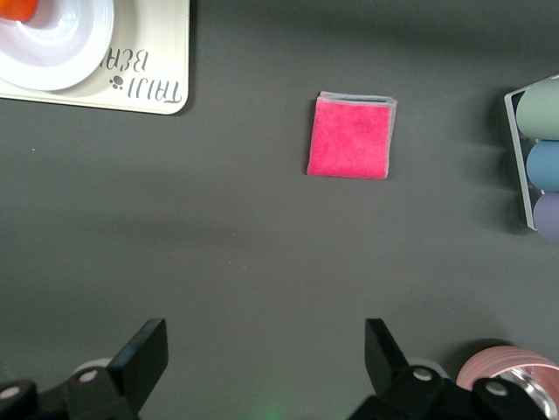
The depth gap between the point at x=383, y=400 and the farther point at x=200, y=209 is 46.1 cm.
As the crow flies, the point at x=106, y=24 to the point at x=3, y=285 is 48.8 cm.
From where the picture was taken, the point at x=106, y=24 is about 44.9 cm away.
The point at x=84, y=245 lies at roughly 57.4 cm from the camera.
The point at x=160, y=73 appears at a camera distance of 49.1 cm.
